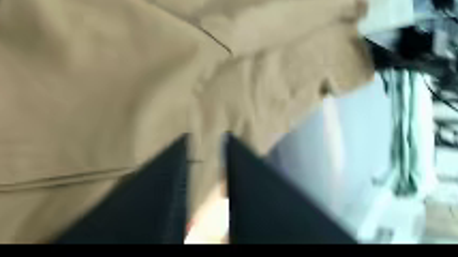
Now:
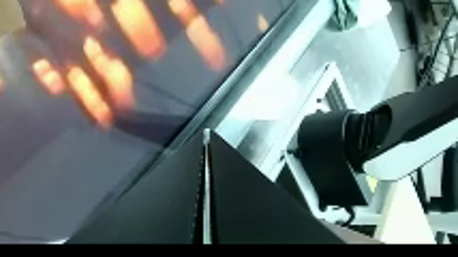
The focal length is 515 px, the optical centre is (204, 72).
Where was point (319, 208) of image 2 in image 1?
out of view
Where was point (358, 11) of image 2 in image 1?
[420, 186]
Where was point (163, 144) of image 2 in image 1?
out of view
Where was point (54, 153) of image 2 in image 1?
out of view
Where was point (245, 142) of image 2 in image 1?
out of view
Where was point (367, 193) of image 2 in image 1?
out of view
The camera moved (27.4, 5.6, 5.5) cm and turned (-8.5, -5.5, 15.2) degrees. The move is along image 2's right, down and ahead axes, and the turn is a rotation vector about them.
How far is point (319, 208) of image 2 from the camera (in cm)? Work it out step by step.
Same point in image 1: out of view, so can't triangulate
Depth ≈ 75.3 cm
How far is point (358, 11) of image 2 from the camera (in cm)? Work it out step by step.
Same point in image 1: (420, 186)
Lens distortion: small
Corrected for the turn = (420, 186) rotated by (8.5, 5.5, -15.2) degrees = (490, 43)
Parallax in x = 490 - 358 = 132 px
Pixels from centre = 490 - 204 = 286 px
Depth = (focal length * move right - pixels from centre * move ahead) / parallax = (515 * 27.4 - 286 * 5.5) / 132 = (14111 - 1573) / 132 = 12538 / 132 = 95.0 cm
